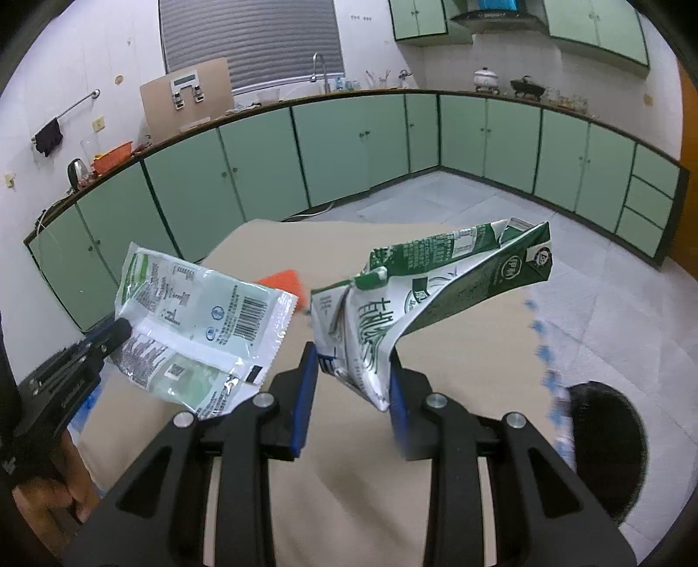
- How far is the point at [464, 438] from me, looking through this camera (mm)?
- About 59 mm
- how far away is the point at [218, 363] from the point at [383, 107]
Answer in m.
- About 1.957 m
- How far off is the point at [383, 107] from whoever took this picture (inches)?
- About 62.2 in
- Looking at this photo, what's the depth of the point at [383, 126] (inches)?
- About 65.6 in
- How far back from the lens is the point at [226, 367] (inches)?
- About 6.4 in
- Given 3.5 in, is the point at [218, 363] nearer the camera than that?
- Nope
